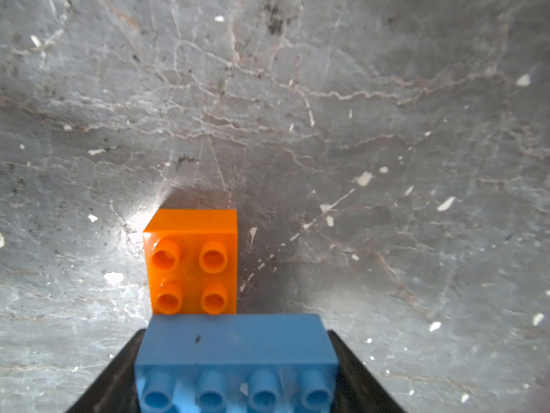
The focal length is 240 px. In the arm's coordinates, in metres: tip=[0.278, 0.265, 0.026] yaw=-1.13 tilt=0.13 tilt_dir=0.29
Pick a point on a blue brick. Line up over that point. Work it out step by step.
Blue brick: pixel (234, 345)
Going straight down, the gripper lands at: (241, 341)
Gap right in the image ≈ -0.002 m
Gap up in the image ≈ 0.015 m
Image right, in the arm's axes = (cos(yaw), sin(yaw)) = (cos(-1.13), sin(-1.13)) = (0.427, -0.904)
Image up, in the arm's axes = (-sin(yaw), cos(yaw)) = (0.904, 0.427)
Move = gap right * image right + gap up * image up = -0.002 * (0.427, -0.904) + 0.015 * (0.904, 0.427) = (0.013, 0.008) m
Goal = tip + move = (0.278, 0.265) + (0.013, 0.008) = (0.291, 0.273) m
Distance to move = sqrt(0.013^2 + 0.008^2) = 0.015 m
Lined up before the move (within 0.02 m)? 0.015 < 0.02, so yes
